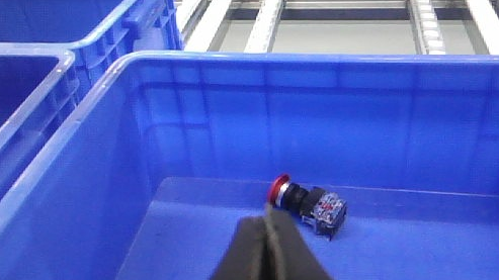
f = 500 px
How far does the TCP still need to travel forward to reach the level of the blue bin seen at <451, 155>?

35.6 cm forward.

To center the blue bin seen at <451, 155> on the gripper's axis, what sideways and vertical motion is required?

It's 18.9 cm to the right and 14.0 cm down.

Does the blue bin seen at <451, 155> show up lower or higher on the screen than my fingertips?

In the image, the blue bin seen at <451, 155> appears higher than the fingertips.

